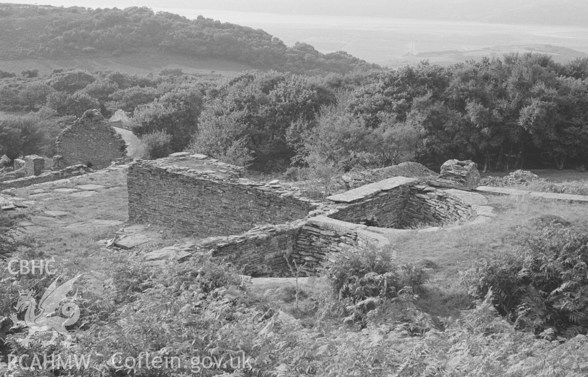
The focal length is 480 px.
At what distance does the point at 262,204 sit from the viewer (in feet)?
38.9

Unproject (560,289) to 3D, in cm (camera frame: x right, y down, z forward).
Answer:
(345, 131, 626)

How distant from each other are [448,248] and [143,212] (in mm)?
9385

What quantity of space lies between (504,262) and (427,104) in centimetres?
2837

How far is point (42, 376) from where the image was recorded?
448 cm

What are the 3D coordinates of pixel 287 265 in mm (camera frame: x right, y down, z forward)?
(-130, 1456, 9164)

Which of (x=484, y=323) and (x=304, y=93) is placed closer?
(x=484, y=323)

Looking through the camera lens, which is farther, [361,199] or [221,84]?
[221,84]

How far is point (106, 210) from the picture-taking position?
1497 cm

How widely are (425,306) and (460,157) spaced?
28233 millimetres

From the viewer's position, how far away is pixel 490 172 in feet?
105

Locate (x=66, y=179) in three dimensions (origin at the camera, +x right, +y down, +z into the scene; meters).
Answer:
(-8.73, -0.34, 18.64)

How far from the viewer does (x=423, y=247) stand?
8.23 metres

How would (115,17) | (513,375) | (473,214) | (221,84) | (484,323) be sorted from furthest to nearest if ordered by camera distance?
(115,17), (221,84), (473,214), (484,323), (513,375)

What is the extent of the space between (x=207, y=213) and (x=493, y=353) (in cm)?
939

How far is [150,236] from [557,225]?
9589mm

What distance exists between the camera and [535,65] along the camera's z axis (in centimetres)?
3403

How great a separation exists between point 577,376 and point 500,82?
33989 mm

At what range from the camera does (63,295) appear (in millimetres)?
5805

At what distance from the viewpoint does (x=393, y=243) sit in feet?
27.1

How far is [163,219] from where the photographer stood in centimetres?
1405

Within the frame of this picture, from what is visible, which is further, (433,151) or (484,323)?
(433,151)

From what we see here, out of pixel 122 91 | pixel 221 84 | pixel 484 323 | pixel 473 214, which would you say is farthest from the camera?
pixel 122 91
